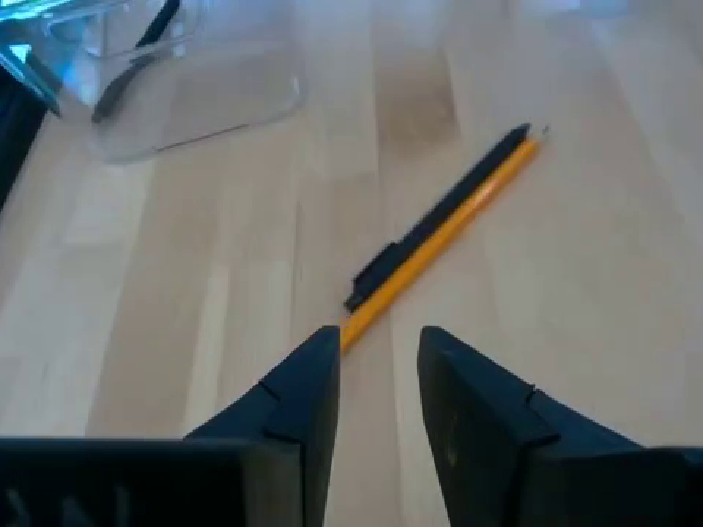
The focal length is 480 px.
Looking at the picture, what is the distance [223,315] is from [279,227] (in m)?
0.056

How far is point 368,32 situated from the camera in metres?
0.335

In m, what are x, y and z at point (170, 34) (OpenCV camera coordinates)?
(-0.144, -0.181, 0.370)

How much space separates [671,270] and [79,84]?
0.400 m

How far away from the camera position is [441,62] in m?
0.307

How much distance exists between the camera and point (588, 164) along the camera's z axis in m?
0.249

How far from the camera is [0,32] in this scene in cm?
35.2

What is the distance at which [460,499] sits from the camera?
0.080 meters

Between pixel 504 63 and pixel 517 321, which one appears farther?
pixel 504 63

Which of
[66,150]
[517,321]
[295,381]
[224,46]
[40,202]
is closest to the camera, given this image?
[295,381]

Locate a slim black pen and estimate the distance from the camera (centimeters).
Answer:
(423,229), 23.8 centimeters

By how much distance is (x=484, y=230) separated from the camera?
0.237 metres

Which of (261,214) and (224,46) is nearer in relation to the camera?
(261,214)

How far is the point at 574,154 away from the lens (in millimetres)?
253

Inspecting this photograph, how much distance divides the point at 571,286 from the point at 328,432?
0.171 m

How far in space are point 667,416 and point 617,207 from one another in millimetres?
100

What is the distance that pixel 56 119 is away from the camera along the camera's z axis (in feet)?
1.103

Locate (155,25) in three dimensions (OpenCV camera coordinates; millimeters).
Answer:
(-155, -188, 370)
